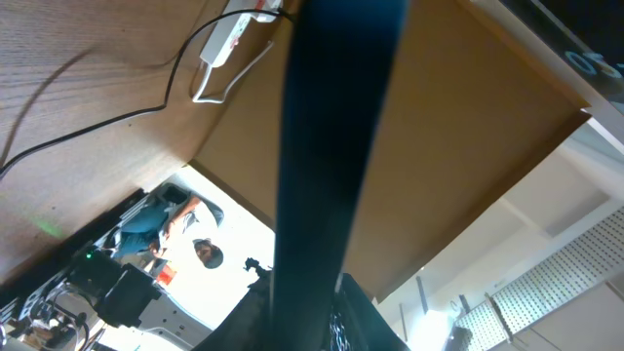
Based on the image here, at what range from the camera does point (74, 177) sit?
38.9 cm

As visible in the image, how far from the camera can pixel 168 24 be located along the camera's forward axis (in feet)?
1.173

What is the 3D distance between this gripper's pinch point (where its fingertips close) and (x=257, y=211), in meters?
0.954

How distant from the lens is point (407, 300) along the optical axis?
11.283ft

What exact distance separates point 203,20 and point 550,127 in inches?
35.92

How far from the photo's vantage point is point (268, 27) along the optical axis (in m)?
0.765

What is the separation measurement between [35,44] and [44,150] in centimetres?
12.5

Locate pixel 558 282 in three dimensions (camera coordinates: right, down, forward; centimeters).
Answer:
(148.7, 64.3, 189.4)

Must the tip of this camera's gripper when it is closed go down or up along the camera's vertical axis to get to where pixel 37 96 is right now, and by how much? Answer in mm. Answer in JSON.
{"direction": "up", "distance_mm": 98}

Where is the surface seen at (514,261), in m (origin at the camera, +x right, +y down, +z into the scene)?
(1.461, 0.620, 2.270)

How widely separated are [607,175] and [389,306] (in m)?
2.587

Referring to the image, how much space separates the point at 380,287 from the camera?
3.581 feet

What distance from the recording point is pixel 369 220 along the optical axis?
40.09 inches

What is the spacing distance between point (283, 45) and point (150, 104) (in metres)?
0.505

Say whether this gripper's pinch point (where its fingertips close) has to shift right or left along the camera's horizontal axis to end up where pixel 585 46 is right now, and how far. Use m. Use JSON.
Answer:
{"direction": "right", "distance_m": 0.573}

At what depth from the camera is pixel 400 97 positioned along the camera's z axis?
877mm

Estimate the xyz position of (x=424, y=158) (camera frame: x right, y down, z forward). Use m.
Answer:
(0.330, -0.052, 0.929)

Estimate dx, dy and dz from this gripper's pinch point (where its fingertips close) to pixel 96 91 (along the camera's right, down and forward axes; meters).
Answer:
(-0.217, -0.119, 0.221)

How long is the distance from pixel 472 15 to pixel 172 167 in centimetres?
85.7

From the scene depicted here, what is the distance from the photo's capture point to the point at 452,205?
38.11 inches

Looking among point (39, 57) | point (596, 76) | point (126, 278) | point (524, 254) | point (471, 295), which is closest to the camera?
point (39, 57)

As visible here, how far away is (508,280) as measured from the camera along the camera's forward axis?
2243 millimetres

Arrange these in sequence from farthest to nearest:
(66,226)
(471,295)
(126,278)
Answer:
(471,295)
(126,278)
(66,226)

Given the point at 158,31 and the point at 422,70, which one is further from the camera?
the point at 422,70

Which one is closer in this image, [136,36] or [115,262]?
[136,36]

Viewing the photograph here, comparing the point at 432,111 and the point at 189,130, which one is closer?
the point at 189,130

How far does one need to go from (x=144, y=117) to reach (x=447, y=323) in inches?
123.99
